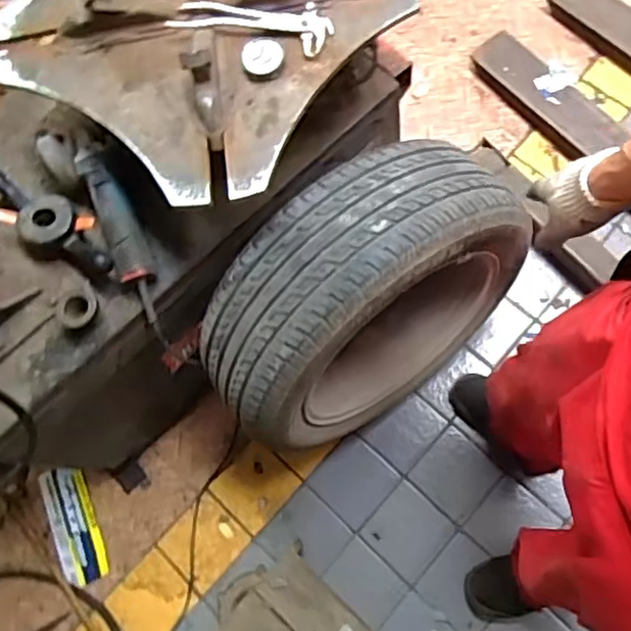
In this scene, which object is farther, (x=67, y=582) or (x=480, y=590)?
(x=67, y=582)

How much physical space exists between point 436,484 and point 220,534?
18.78 inches

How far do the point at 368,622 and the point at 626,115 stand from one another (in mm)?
1325

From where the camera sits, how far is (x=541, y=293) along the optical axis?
4.769 feet

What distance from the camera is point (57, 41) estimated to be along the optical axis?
956mm

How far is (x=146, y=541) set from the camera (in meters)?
1.440

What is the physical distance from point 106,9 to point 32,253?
1.292 feet

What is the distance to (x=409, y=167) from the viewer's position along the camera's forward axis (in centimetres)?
93.3

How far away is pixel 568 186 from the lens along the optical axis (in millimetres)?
631

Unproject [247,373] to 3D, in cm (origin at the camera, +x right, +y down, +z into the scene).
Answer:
(-9.8, 8.4, 95.1)

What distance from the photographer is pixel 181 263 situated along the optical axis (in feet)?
3.417

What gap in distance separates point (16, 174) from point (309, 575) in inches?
36.82

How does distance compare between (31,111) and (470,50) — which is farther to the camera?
(470,50)

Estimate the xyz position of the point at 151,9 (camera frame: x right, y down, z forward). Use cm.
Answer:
(-23.8, -44.6, 93.3)

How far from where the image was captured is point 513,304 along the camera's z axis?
1458 mm

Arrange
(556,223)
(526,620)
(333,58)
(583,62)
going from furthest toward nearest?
(583,62) > (526,620) > (333,58) > (556,223)

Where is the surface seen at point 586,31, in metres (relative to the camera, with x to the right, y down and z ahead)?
(0.725, -0.761, 1.632)

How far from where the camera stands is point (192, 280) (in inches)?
41.61

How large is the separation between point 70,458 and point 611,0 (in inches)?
67.37

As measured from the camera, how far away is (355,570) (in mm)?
1357

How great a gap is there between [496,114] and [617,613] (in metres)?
1.342

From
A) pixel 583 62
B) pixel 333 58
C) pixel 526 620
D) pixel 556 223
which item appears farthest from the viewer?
pixel 583 62
